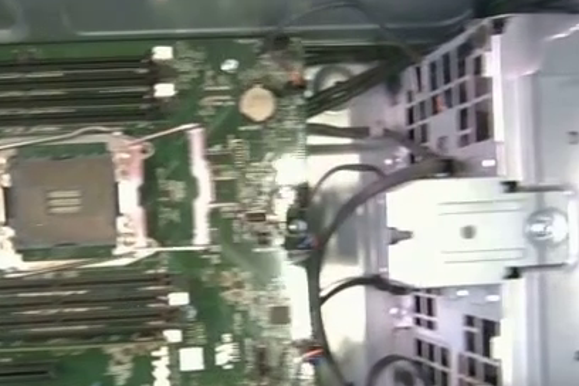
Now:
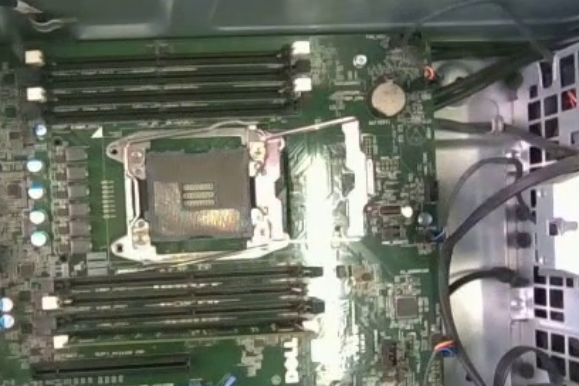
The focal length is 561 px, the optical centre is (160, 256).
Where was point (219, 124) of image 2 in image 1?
[83, 130]
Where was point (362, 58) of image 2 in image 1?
[232, 63]
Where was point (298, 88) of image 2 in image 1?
[160, 94]
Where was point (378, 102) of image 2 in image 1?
[246, 108]
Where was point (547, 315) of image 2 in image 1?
[422, 324]
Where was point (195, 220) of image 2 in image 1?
[61, 227]
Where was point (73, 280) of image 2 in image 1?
out of view
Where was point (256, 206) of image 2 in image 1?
[121, 213]
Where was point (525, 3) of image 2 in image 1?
[387, 8]
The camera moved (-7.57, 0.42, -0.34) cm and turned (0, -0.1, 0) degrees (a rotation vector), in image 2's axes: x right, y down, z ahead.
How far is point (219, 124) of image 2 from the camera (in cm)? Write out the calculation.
In image 1: (83, 130)
Lens distortion: small
Without the rotation = (83, 130) rotated by (0, 0.1, 0) degrees = (84, 130)
Disparity in x = 84 - 219 = -135 px
Pixels from centre = 84 - 160 = -76 px
Depth = (focal length * move right - pixels from centre * move ahead) / disparity = (561 * (-7.57) - (-76) * (-0.34)) / (-135) = (-4246.77 - 25.84) / (-135) = -4272.61 / (-135) = 31.6 cm
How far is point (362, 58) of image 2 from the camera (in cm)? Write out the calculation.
In image 1: (232, 63)
Lens distortion: small
Without the rotation = (232, 63) rotated by (0, 0.1, 0) degrees = (233, 63)
Disparity in x = 233 - 362 = -129 px
Pixels from centre = 233 - 160 = 73 px
Depth = (focal length * move right - pixels from centre * move ahead) / disparity = (561 * (-7.57) - 73 * (-0.34)) / (-129) = (-4246.77 - (-24.82)) / (-129) = -4221.95 / (-129) = 32.7 cm
